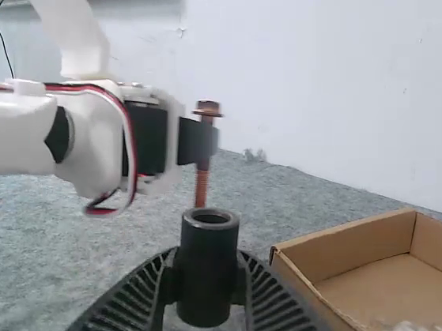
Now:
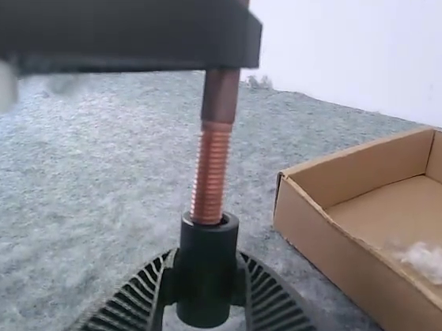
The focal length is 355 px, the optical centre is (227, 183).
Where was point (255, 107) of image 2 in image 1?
[249, 179]
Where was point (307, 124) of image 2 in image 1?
[298, 198]
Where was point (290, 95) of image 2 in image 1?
[283, 169]
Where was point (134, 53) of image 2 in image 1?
moved
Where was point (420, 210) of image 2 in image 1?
[405, 289]
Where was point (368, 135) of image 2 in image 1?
[356, 211]
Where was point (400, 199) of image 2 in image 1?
[386, 277]
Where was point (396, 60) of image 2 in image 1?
[380, 144]
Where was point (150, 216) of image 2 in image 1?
hidden
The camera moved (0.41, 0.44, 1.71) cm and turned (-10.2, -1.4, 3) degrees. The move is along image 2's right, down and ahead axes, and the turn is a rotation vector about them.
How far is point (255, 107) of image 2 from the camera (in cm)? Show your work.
Match in image 1: (249, 179)
Lens distortion: small
With the camera's turn undone = (249, 179) rotated by (10.2, 1.4, -3) degrees = (256, 114)
Parallax in y = 114 - 107 = 7 px, too small to triangulate
Estimated depth ≈ 49.4 cm
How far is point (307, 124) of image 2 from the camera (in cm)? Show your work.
Match in image 1: (298, 198)
Lens distortion: small
With the camera's turn undone = (298, 198) rotated by (10.2, 1.4, -3) degrees = (307, 130)
Parallax in y = 130 - 124 = 6 px, too small to triangulate
Estimated depth ≈ 44.4 cm
